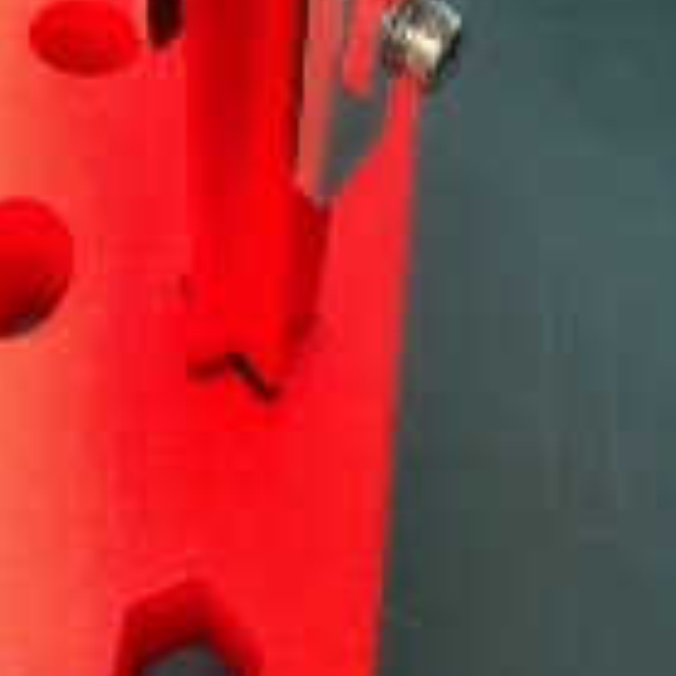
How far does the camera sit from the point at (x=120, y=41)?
9.8in
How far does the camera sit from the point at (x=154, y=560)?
7.1in
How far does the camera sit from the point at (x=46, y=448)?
7.3in
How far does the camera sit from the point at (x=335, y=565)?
7.4in
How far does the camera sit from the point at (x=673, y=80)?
13.2in
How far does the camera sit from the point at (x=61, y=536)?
7.0in
